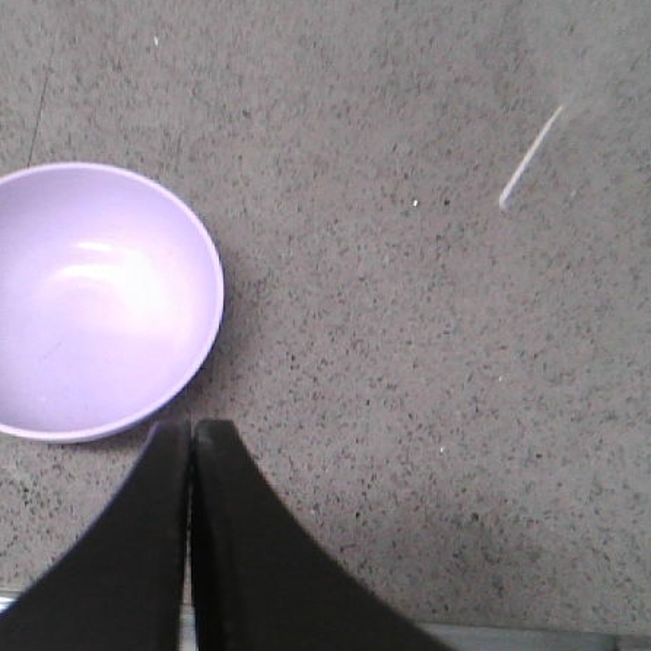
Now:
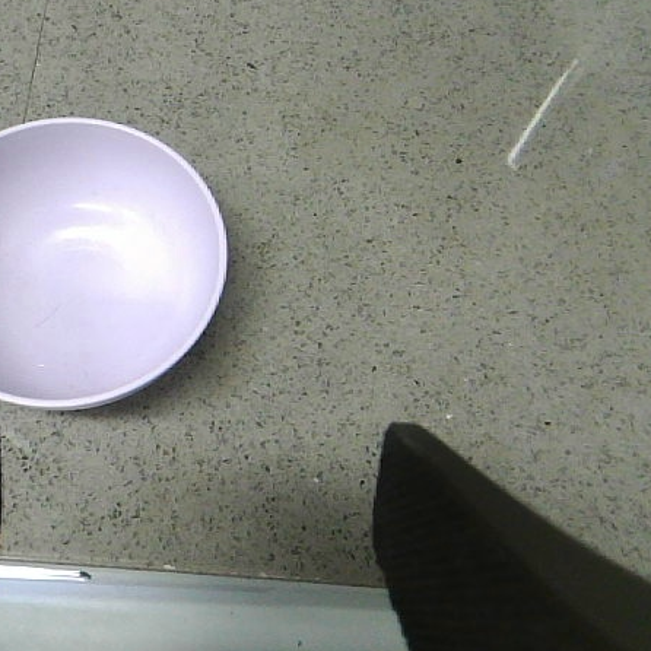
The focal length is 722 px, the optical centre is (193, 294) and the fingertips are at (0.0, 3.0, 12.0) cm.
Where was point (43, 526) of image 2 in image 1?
[42, 558]
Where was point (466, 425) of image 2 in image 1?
[459, 457]
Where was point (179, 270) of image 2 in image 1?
[178, 306]
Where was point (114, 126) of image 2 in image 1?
[115, 170]
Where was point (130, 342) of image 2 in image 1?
[130, 376]
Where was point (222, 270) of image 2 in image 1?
[219, 307]
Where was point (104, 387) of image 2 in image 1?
[104, 420]
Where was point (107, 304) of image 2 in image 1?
[108, 339]
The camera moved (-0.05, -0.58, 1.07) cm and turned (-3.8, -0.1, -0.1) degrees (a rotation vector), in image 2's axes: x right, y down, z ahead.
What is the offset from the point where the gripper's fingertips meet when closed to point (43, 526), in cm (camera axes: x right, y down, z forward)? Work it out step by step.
Same point in image 1: (42, 558)
Lens distortion: small
Without the rotation = (42, 558) rotated by (3.8, 0.1, 0.1) degrees = (46, 505)
Parallax in y = 505 - 526 = -21 px
Pixels from centre = 505 - 294 = 211 px
Depth = (focal length * move down - pixels from centre * move ahead) / parallax = (722 * (-0.58) - 211 * 1.07) / (-21) = (-418.76 - 225.77) / (-21) = -644.53 / (-21) = 30.7 cm
Right of the camera = (x - centre x) * depth / focal length = (43 - 193) * 30.7 / 722 = -6.4 cm
Down from the camera = (y - centre y) * depth / focal length = (526 - 294) * 30.7 / 722 = 9.9 cm
From the fingertips = (right, down, depth) - fingertips = (-6.4, 9.9, 30.7) - (0.0, 3.0, 12.0) = (-6.4, 6.9, 18.7) cm
Between the fingers? no
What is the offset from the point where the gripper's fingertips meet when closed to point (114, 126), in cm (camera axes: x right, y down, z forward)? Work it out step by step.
Same point in image 1: (115, 170)
Lens distortion: small
Without the rotation = (115, 170) rotated by (3.8, 0.1, 0.1) degrees = (115, 120)
Parallax in y = 120 - 126 = -6 px, too small to triangulate
Depth: about 32.3 cm
Right of the camera = (x - centre x) * depth / focal length = (114 - 193) * 32.3 / 722 = -3.5 cm
Down from the camera = (y - centre y) * depth / focal length = (126 - 294) * 32.3 / 722 = -7.5 cm
From the fingertips = (right, down, depth) - fingertips = (-3.5, -7.5, 32.3) - (0.0, 3.0, 12.0) = (-3.5, -10.5, 20.3) cm
Between the fingers? no
